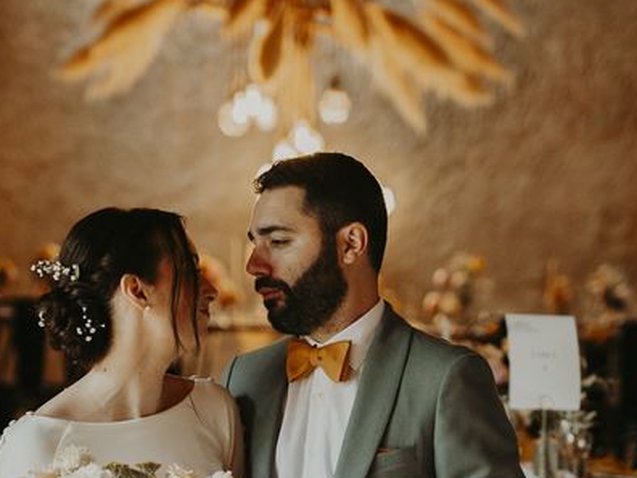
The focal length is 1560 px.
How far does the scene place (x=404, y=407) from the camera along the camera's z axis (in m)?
2.66

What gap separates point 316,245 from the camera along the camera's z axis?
2729 millimetres

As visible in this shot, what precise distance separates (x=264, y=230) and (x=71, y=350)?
0.40 meters

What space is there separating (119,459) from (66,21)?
8.61 m

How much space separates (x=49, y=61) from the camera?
10.8 metres

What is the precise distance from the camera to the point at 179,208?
35.6 feet

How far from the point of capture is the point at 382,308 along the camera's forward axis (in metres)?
2.83

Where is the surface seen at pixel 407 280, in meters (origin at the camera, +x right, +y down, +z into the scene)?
(0.63, 0.29, 11.02)

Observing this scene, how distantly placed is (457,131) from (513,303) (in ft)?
4.23

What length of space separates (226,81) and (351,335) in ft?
27.2

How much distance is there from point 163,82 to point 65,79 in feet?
2.24

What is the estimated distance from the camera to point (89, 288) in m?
2.70

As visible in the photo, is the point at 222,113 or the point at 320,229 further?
the point at 222,113

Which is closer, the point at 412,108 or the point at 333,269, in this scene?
the point at 333,269

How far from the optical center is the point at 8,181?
10.7 metres

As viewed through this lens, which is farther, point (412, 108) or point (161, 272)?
point (412, 108)

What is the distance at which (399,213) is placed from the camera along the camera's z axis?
36.3 feet

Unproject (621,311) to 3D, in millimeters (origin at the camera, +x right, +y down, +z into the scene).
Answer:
(2028, 484, 10473)

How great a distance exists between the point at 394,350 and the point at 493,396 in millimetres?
187

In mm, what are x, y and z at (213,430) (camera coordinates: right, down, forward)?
(-185, 335, 2737)

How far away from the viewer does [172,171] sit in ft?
35.7
